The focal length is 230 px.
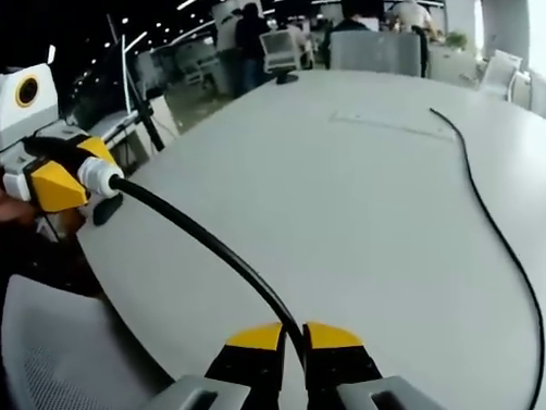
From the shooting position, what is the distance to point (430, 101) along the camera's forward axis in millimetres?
533

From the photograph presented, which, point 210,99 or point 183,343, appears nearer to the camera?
point 183,343

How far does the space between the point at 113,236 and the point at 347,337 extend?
463mm

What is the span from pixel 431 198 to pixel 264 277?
255 millimetres

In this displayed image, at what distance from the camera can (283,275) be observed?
24.9 cm

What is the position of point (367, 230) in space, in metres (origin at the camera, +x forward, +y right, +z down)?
(0.266, 0.116, 0.030)

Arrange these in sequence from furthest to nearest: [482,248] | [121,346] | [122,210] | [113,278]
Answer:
[122,210] → [113,278] → [121,346] → [482,248]

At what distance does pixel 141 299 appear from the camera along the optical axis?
0.26 meters

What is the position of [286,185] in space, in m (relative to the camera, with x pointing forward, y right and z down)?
(0.366, 0.022, -0.031)

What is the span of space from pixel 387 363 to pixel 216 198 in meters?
0.34

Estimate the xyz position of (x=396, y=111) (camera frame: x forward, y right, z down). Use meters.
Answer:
(0.500, 0.315, -0.246)

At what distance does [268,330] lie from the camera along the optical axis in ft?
0.30

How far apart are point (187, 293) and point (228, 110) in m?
0.67

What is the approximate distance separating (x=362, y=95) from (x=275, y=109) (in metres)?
0.28

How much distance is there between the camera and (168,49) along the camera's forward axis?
385.4 centimetres

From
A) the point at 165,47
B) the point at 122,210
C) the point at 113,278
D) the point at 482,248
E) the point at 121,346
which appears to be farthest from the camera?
the point at 165,47

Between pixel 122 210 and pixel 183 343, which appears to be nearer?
pixel 183 343

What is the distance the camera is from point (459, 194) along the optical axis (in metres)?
0.27

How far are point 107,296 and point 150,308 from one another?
11.1 cm

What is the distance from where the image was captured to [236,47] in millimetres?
2573

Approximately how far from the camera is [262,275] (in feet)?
0.84

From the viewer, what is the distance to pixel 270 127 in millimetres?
553

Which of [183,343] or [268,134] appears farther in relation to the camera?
[268,134]
